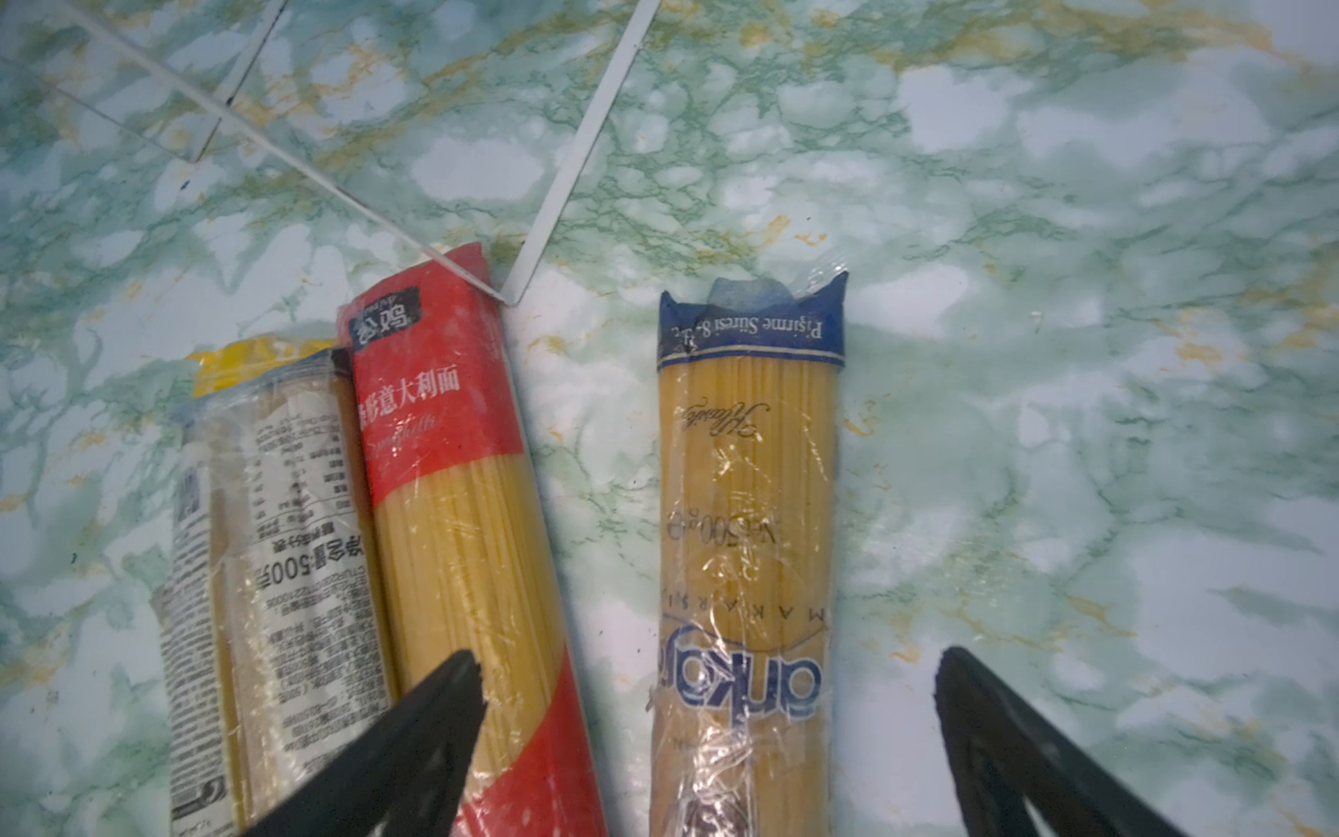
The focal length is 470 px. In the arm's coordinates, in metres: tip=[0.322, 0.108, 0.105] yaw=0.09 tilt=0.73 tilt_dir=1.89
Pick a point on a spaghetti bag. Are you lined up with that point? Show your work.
Spaghetti bag: pixel (750, 350)
Where the gripper would land if lowered vertically: (736, 620)
Gap right in the image ≈ 0.008 m
Gap up in the image ≈ 0.086 m
Image right, in the arm's axes = (cos(yaw), sin(yaw)) = (cos(0.09), sin(0.09)) = (0.996, 0.090)
Image up, in the arm's axes = (-sin(yaw), cos(yaw)) = (-0.090, 0.996)
Move = gap right × image right + gap up × image up = 0.008 × (0.996, 0.090) + 0.086 × (-0.090, 0.996) = (0.000, 0.086) m
Target = tip + move = (0.322, 0.108) + (0.000, 0.086) = (0.322, 0.194) m
Distance to move = √(0.000² + 0.086²) = 0.086 m
Lined up (within 0.02 m)? 0.086 ≥ 0.02, so no
